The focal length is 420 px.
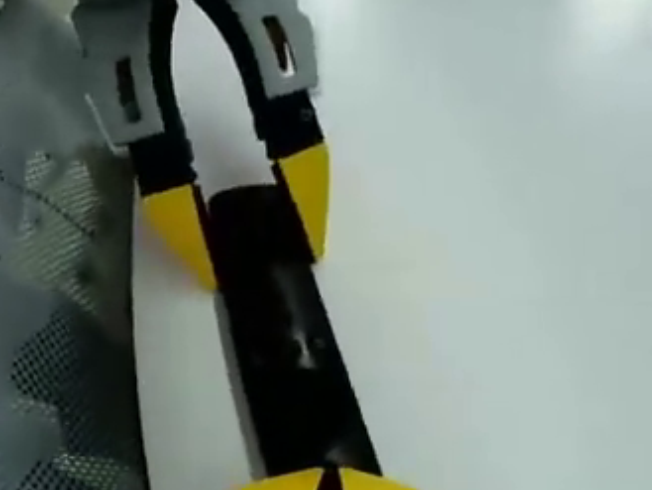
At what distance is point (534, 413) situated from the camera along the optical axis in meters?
0.145

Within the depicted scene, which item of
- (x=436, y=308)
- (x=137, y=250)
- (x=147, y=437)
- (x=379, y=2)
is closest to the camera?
(x=147, y=437)

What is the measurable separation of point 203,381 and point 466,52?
0.302 m

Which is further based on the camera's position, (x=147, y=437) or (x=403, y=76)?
(x=403, y=76)

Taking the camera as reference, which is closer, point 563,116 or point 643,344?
point 643,344

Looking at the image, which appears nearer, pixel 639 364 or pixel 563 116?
pixel 639 364

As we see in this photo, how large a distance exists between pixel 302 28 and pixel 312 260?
9.9cm

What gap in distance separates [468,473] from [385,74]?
0.821ft

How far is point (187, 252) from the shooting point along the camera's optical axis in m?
0.169

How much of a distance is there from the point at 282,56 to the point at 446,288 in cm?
12.0

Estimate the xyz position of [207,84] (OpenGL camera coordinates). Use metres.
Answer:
(-0.085, 0.116, -0.277)

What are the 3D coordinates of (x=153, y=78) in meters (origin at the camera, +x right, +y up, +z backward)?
(-0.068, 0.067, -0.147)

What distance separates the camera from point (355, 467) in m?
0.127

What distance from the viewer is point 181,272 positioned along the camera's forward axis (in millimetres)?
187

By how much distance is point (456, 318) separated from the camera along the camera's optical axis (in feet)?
0.561

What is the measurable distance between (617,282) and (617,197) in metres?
0.065

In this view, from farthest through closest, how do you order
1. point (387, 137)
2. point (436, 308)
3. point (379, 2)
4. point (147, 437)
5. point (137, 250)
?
point (379, 2) → point (387, 137) → point (137, 250) → point (436, 308) → point (147, 437)

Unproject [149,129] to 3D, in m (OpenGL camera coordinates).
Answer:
(-0.070, 0.046, -0.152)

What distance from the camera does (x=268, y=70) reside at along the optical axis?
153 mm

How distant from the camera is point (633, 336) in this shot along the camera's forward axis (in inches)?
6.30

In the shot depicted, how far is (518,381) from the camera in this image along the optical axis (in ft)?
0.502

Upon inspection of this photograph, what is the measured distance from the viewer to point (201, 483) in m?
0.133

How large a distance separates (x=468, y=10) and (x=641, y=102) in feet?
0.613
